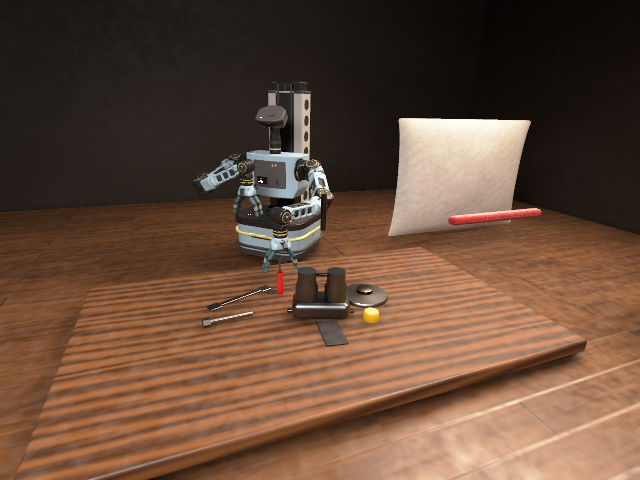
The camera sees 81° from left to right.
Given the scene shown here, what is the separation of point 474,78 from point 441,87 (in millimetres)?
431

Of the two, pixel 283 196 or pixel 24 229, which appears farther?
pixel 24 229

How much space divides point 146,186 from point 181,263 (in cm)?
148.6

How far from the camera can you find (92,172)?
3.049m

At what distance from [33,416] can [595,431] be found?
1562 millimetres

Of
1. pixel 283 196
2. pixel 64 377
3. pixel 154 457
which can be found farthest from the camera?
pixel 283 196

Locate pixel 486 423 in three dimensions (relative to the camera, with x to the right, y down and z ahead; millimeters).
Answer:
(471, 519, 1067)

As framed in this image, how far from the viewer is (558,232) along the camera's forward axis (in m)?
2.790

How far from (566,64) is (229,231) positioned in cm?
308.4

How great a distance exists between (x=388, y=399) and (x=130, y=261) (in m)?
1.636

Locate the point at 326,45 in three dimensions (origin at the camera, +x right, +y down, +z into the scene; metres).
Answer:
(0.058, -1.750, 3.398)

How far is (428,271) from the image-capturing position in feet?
6.140

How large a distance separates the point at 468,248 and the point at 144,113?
105.37 inches

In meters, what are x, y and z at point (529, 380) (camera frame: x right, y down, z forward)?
(0.690, 0.463, 1.243)

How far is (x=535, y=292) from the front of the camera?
1.851 metres

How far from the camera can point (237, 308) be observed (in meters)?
1.484

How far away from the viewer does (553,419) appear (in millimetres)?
1088

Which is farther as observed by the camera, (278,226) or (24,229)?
(24,229)

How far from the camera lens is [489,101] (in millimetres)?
3941

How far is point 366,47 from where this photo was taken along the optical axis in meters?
3.536

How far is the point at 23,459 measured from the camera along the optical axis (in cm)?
84.0

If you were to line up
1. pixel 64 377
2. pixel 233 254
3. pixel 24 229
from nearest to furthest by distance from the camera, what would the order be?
pixel 64 377, pixel 233 254, pixel 24 229

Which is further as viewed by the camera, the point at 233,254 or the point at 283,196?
the point at 233,254
